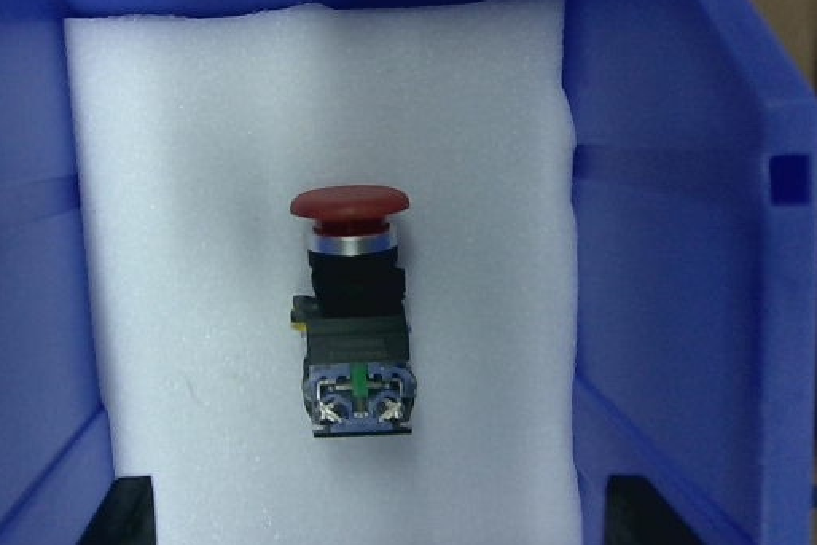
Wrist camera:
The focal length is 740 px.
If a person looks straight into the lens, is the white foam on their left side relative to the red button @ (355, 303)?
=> No
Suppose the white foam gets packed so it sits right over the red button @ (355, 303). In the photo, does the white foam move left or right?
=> Right
